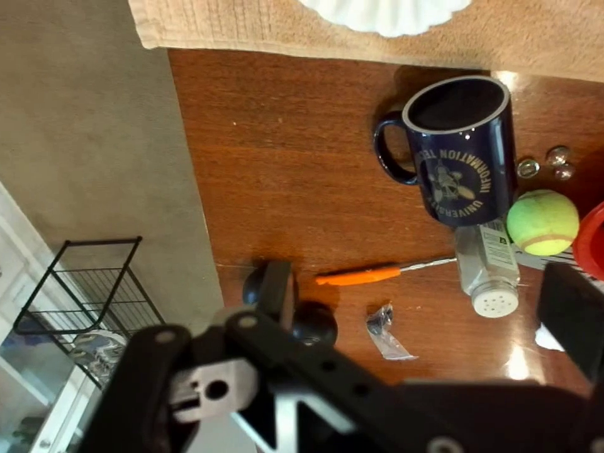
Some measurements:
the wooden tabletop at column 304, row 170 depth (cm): 46.1
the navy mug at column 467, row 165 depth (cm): 34.0
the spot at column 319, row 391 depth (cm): 8.4
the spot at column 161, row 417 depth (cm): 8.6
